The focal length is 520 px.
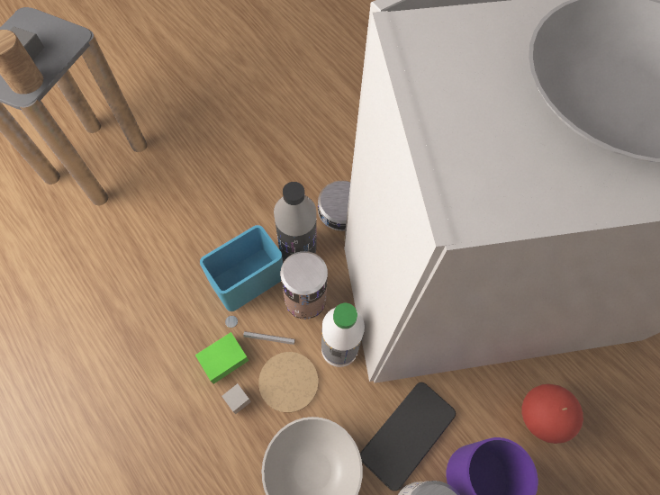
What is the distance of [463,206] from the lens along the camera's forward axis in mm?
360

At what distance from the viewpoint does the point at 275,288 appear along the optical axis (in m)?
0.842

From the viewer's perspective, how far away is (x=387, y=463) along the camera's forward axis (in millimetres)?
727

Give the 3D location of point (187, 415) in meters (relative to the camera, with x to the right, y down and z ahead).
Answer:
(-0.207, 0.244, 0.756)

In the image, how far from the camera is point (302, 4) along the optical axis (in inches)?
44.04

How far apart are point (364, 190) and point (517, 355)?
0.367 metres

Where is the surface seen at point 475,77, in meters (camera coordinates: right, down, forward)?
(0.116, -0.136, 0.411)

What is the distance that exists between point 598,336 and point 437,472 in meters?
0.295

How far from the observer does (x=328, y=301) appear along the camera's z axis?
0.834 metres

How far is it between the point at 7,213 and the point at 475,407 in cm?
83.2

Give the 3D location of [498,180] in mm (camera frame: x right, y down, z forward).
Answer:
(121, -48, 370)

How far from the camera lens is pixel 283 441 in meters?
0.720

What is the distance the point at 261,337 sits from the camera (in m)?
0.799

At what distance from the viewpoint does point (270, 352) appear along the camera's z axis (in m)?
0.798

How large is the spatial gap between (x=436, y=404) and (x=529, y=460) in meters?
0.156

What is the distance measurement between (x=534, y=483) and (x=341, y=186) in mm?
519

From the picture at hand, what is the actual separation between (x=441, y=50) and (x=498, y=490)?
598 mm

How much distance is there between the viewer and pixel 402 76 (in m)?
0.409
